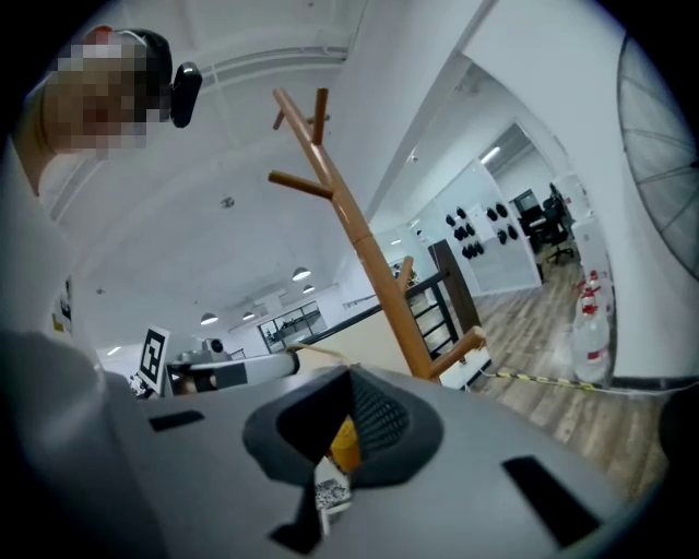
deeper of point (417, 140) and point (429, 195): point (429, 195)
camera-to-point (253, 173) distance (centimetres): 212
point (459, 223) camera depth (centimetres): 290
